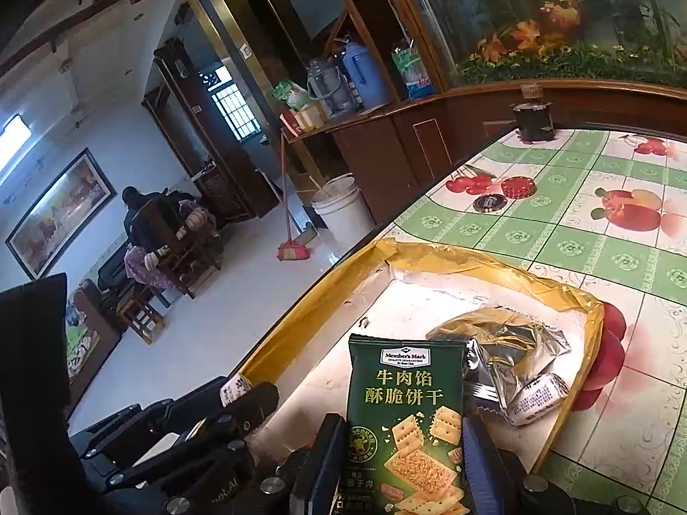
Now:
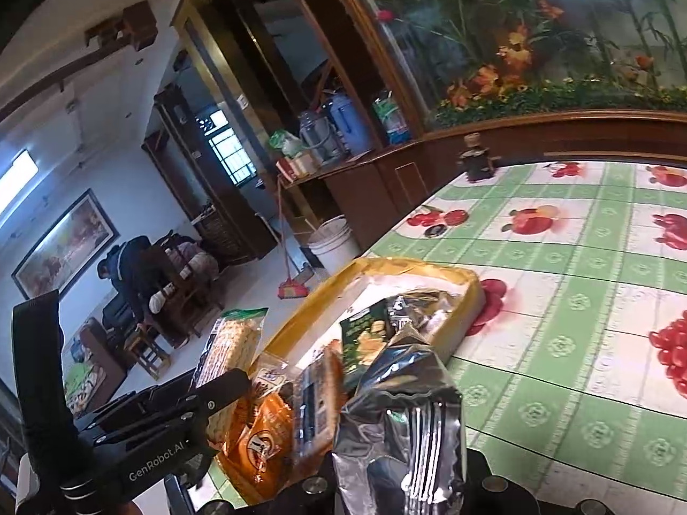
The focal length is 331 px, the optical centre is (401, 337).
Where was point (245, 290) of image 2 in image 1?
[243, 250]
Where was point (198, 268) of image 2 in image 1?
[195, 227]
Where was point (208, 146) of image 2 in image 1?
[212, 102]
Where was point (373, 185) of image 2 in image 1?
[387, 142]
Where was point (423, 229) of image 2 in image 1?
[471, 198]
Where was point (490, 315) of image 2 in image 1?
[608, 374]
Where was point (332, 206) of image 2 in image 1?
[339, 163]
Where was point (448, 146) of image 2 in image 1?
[475, 104]
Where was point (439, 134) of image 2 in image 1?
[465, 90]
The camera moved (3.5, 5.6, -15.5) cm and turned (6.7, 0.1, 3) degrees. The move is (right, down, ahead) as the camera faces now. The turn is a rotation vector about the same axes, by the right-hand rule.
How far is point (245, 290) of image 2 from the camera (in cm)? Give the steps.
Match in image 1: (243, 250)
Lens distortion: too large to triangulate
Estimated depth ≈ 302.9 cm
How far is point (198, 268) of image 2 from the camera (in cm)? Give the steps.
Match in image 1: (195, 227)
Lens distortion: too large to triangulate
Estimated depth ≈ 280.3 cm
